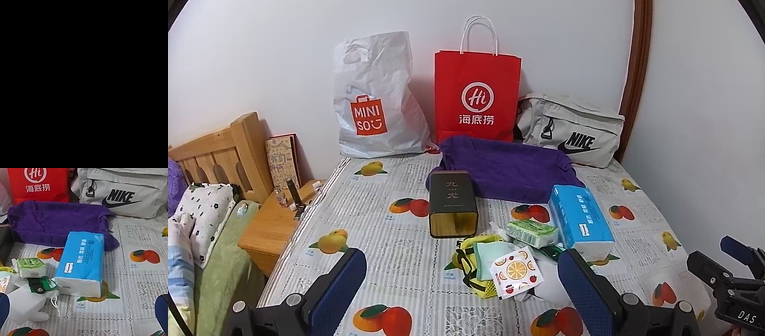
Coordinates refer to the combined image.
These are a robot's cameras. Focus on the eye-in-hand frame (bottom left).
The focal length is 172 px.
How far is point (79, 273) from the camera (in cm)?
32.2
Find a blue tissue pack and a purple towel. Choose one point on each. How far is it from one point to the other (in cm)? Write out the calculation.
Blue tissue pack: pixel (81, 263), depth ≈ 33.9 cm
Purple towel: pixel (56, 220), depth ≈ 58.6 cm
Gap across the image ≈ 14.9 cm
Depth gap = 58.6 − 33.9 = 24.7 cm
Distance = √(gap across the image² + depth gap²) = √(14.9² + 24.7²) = 28.8 cm
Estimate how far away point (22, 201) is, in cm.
65.1
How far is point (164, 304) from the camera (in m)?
0.092
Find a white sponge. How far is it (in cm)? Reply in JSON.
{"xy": [27, 305], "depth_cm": 28.3}
